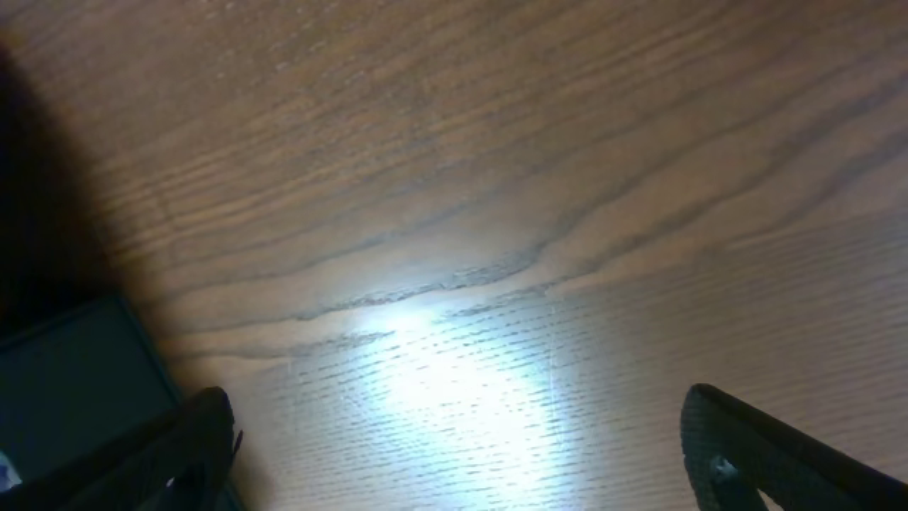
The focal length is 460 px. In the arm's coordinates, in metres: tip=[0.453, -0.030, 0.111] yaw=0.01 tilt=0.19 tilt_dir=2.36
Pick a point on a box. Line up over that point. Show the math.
Box: at (71, 383)
Where the gripper would land: (488, 254)
Gap right in the image ≈ -0.192 m
Gap up in the image ≈ -0.060 m
Image right, in the arm's axes = (cos(yaw), sin(yaw)) = (cos(0.01), sin(0.01)) = (1.000, 0.010)
Image up, in the arm's axes = (-sin(yaw), cos(yaw)) = (-0.010, 1.000)
Move = gap right × image right + gap up × image up = -0.192 × (1.000, 0.010) + (-0.060) × (-0.010, 1.000) = (-0.191, -0.062) m
Target = tip + move = (0.453, -0.030) + (-0.191, -0.062) = (0.262, -0.092) m
Length of the move = √((-0.191)² + (-0.062)²) = 0.201 m
Lined up already (within 0.02 m)? 0.201 ≥ 0.02, so no
